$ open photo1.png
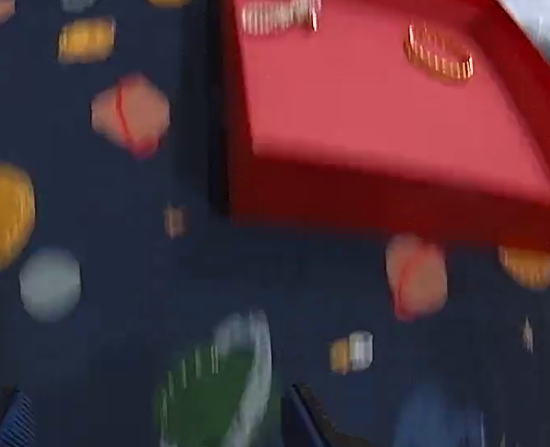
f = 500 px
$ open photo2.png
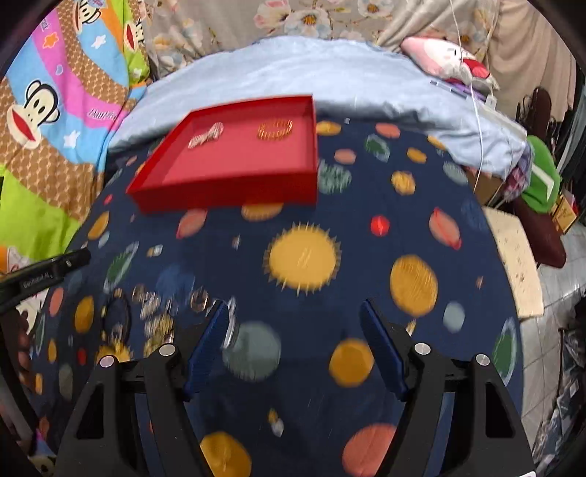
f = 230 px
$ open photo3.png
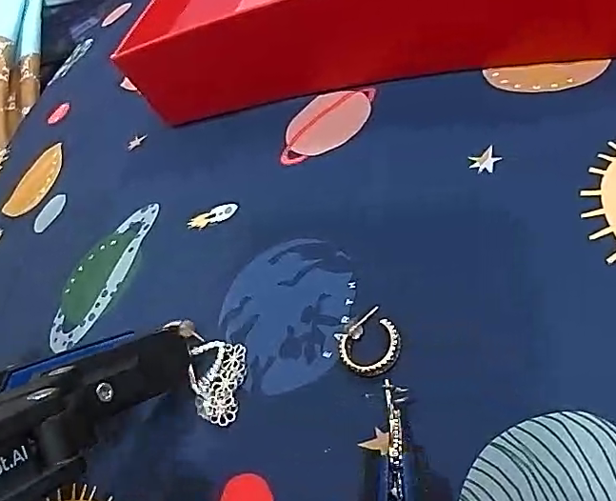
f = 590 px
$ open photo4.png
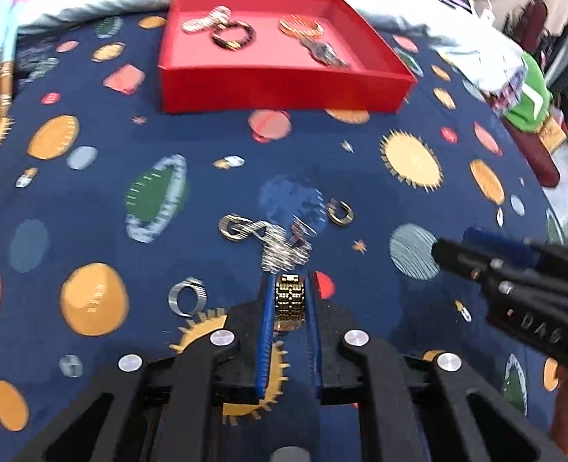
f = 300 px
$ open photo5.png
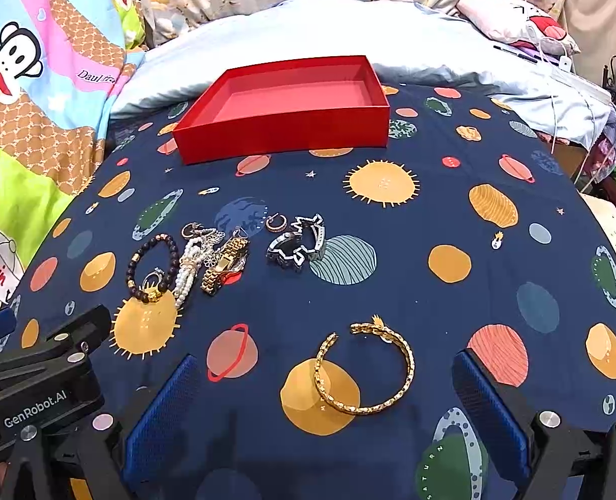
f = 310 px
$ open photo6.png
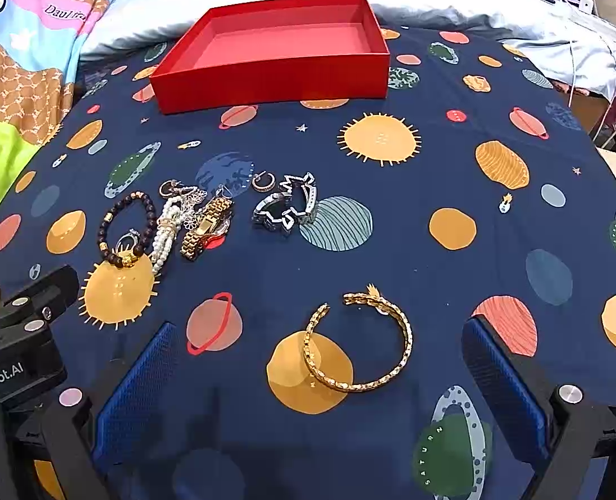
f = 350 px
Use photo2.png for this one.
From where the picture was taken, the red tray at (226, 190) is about 9.1 inches away.
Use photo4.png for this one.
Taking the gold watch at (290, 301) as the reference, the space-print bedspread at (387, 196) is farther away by 4.7 inches.
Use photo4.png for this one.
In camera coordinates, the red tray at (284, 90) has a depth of 9.5 inches.
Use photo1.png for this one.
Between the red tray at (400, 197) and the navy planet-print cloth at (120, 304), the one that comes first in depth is the navy planet-print cloth.
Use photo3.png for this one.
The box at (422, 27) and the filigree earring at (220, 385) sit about 5.6 inches from each other.
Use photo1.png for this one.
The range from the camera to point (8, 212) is 7.8 inches.
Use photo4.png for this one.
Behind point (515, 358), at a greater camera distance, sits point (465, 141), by 4.7 inches.
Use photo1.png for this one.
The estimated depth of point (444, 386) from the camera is 8.1 inches.
